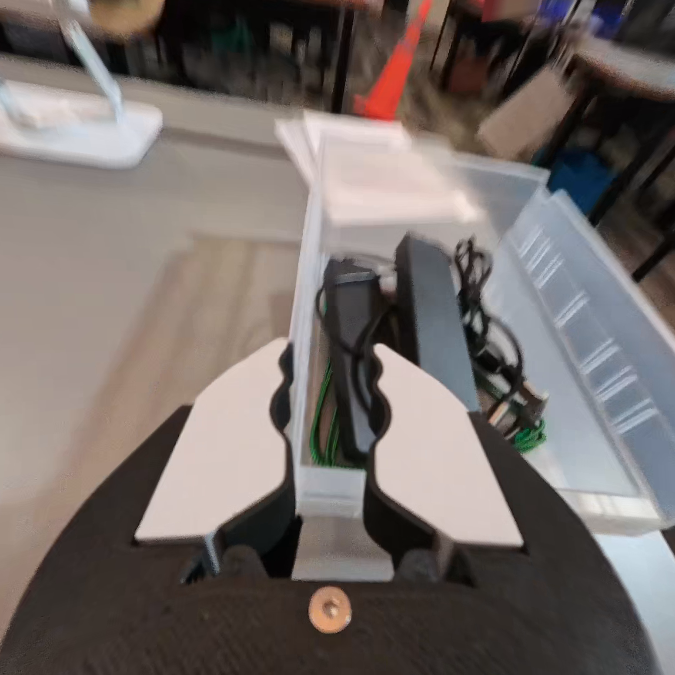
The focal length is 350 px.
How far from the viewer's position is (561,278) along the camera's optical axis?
0.29 m

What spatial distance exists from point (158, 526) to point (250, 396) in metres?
0.04

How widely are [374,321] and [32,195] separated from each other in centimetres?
36.6

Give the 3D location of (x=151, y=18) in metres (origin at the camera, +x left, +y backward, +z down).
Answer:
(0.168, -0.342, -0.283)

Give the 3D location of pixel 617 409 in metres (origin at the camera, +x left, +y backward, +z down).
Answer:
(-0.173, -0.216, 0.047)

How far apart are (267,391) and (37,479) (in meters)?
0.18

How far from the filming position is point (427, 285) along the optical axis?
0.28 meters

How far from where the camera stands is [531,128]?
222.3cm

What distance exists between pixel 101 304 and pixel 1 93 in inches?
15.64

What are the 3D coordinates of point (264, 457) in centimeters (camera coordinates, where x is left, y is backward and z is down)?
(1.7, -7.7, 2.8)

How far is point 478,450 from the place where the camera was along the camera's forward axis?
8.1cm

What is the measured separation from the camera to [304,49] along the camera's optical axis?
3.40 metres

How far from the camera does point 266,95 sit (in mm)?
2873

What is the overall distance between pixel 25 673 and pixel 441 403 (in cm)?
9.3

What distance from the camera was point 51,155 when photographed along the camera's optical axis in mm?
413

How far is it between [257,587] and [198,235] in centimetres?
36.5

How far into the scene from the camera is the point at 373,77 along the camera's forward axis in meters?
3.81

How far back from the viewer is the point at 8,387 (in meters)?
0.22
